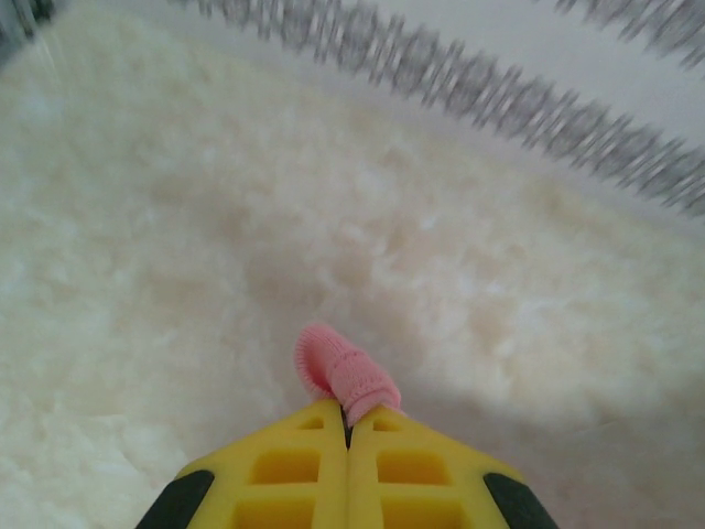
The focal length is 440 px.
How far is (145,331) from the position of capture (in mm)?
317

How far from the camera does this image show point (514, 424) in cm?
36.0

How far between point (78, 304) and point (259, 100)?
0.260 meters

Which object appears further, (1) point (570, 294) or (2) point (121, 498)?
(1) point (570, 294)

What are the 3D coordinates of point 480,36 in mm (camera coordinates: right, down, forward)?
(121, -206, 383)

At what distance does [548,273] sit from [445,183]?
0.460ft

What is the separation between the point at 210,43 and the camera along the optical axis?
452 millimetres

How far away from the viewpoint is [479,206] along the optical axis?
0.458 metres

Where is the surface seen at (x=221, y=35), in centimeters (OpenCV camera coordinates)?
(-12.7, -23.8, 44.1)

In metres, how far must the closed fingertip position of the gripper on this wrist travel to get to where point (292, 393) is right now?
0.242

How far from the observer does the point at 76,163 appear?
360 millimetres

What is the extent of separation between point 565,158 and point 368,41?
0.801ft

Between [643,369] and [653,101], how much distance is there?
254mm

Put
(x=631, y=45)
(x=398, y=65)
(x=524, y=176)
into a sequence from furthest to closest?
(x=524, y=176), (x=398, y=65), (x=631, y=45)

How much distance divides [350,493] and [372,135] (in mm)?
440

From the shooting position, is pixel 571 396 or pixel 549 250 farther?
pixel 549 250

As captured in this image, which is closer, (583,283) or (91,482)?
(91,482)

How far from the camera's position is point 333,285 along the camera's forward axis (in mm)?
372

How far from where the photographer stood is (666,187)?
468 mm

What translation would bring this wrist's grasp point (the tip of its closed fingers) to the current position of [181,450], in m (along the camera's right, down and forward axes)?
(-0.111, 0.088, 0.195)

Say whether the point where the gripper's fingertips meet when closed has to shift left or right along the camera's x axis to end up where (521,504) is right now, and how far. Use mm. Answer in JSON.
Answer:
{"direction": "right", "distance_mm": 23}

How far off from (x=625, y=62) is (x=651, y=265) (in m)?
0.236

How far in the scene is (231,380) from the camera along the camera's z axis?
0.317 metres

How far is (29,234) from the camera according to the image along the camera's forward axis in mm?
325

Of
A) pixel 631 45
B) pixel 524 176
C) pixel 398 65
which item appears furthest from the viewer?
pixel 524 176

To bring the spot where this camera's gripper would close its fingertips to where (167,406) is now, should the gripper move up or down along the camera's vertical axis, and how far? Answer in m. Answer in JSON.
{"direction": "down", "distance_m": 0.061}

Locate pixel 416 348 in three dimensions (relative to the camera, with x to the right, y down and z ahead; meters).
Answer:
(0.061, 0.068, 0.367)
